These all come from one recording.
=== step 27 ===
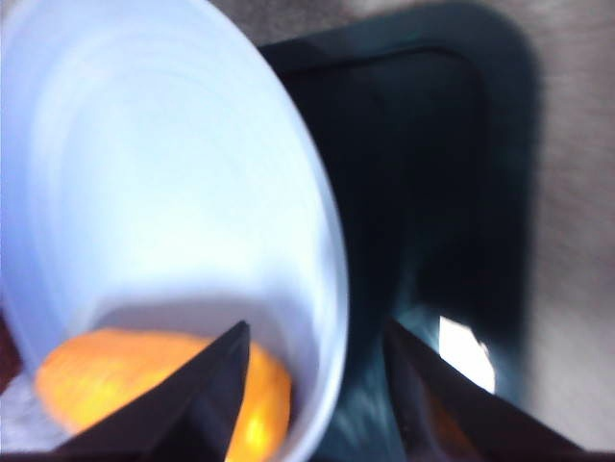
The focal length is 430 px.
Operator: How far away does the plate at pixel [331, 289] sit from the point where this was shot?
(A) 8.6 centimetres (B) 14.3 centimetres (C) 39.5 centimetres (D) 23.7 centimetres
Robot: (B)
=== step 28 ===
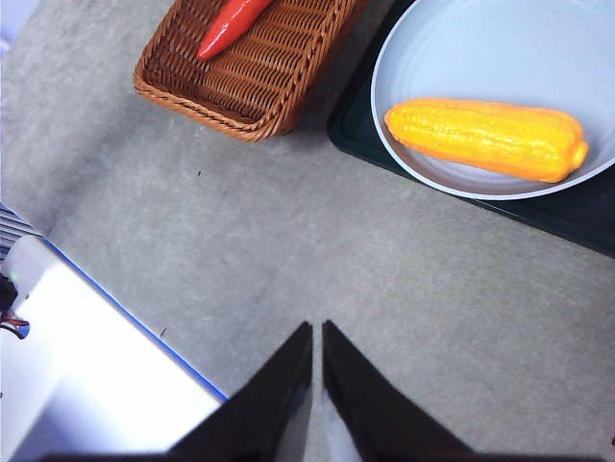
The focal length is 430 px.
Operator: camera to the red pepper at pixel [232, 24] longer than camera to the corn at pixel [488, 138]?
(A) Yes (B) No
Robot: (A)
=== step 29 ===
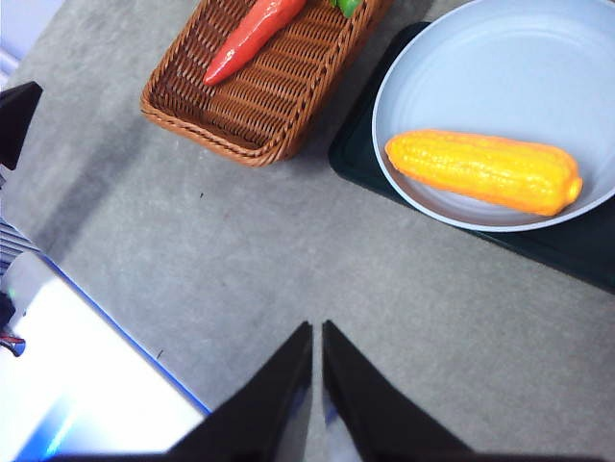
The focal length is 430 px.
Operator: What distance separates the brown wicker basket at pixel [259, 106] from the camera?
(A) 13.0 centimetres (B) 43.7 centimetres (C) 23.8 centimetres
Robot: (B)
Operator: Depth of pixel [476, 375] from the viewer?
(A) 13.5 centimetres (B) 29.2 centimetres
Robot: (B)
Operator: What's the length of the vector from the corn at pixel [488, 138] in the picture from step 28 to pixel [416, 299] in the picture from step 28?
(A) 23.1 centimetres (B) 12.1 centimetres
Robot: (B)
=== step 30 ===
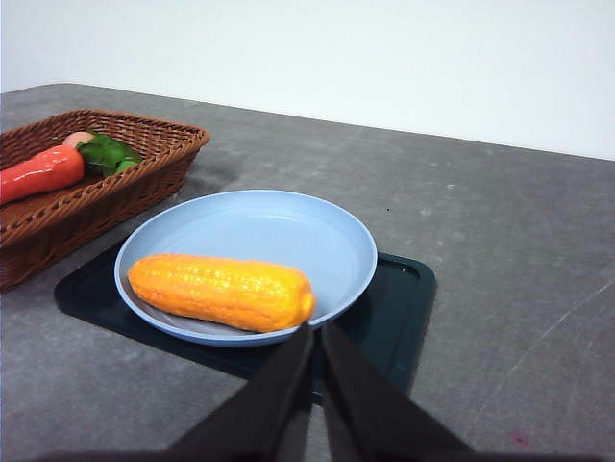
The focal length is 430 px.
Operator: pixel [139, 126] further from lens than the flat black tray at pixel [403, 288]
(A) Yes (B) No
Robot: (A)
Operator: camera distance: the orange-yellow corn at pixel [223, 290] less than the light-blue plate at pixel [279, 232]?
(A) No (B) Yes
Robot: (B)
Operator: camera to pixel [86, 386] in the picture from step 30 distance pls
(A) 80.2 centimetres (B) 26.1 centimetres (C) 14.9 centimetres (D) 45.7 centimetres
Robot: (B)
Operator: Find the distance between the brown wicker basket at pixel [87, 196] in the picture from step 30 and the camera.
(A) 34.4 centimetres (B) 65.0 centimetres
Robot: (A)
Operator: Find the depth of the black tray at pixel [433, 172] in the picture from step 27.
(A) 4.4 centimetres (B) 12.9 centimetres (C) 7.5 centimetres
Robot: (B)
